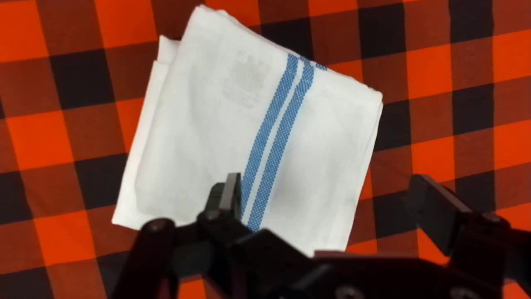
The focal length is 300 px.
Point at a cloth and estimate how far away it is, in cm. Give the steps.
Location: (262, 115)
Endpoints: (157, 105), (368, 164)
Apparent size = sqrt((368 - 157)**2 + (164 - 105)**2) = 219 px
Actual size ~ 16.4 cm
Distance from the camera = focal length * actual size / apparent size = 300 * 16.4 / 219 = 22.5 cm
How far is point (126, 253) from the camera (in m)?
0.260
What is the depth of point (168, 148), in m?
0.216
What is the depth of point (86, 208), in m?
0.251
